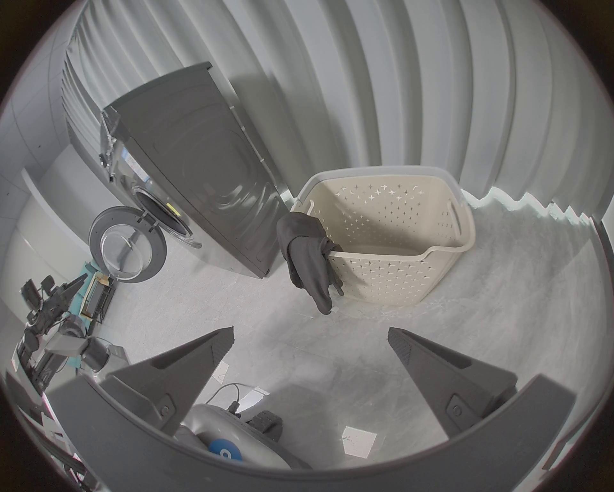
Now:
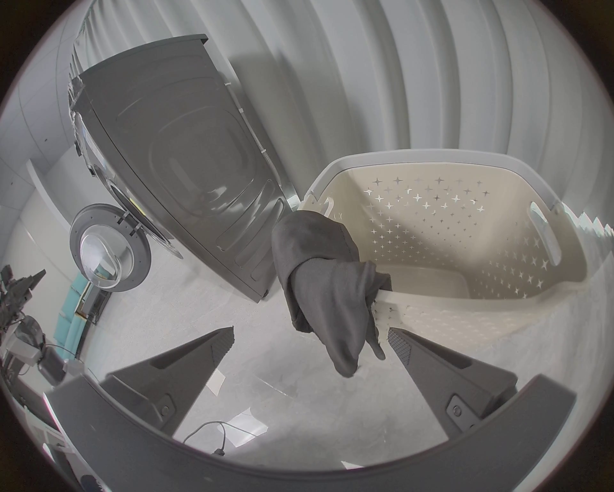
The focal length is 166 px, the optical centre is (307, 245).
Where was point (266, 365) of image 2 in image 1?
[271, 324]
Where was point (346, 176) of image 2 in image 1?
[322, 185]
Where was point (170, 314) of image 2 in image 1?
[184, 298]
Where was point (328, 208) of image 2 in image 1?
[310, 207]
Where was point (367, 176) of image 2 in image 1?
[337, 184]
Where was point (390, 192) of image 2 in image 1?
[353, 195]
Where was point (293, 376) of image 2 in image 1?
[292, 329]
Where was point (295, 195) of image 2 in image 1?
[287, 190]
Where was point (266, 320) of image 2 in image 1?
[269, 291]
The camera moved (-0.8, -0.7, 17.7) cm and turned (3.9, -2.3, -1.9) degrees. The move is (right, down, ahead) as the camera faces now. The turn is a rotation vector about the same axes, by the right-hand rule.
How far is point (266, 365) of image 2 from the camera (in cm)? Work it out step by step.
In image 1: (271, 324)
Lens distortion: too large to triangulate
Estimated depth: about 42.5 cm
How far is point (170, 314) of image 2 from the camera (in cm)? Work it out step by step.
In image 1: (184, 298)
Lens distortion: too large to triangulate
Estimated depth: about 72.6 cm
